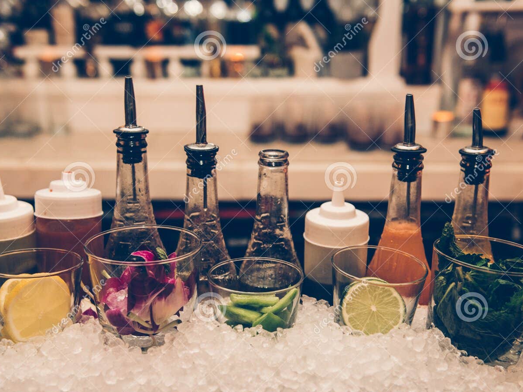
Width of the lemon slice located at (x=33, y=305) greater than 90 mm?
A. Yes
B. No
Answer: B. No
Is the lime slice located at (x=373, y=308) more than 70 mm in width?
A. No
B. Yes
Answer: A. No
